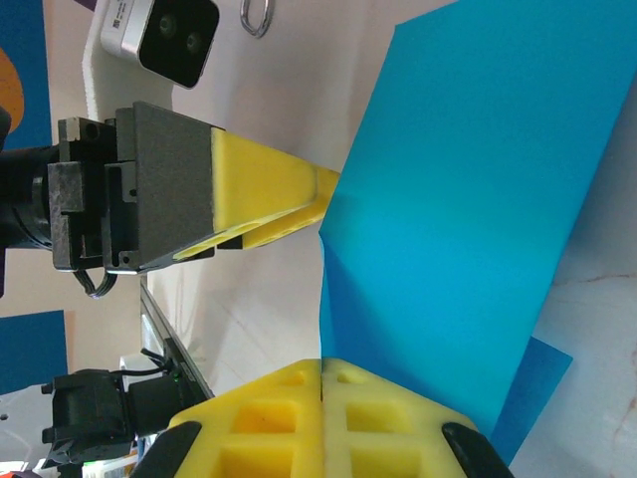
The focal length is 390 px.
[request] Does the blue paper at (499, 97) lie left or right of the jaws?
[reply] It's right for the blue paper at (499, 97).
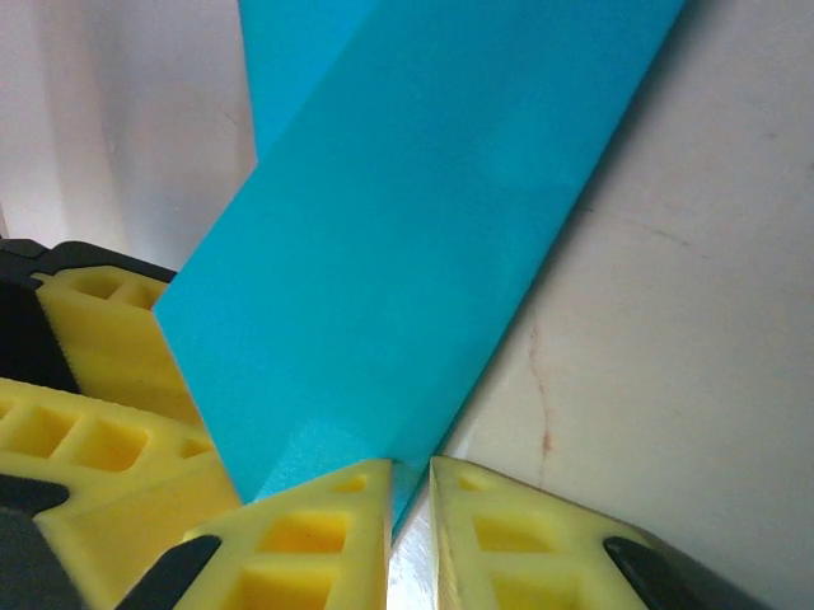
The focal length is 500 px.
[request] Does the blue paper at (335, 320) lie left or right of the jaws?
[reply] It's left for the blue paper at (335, 320).
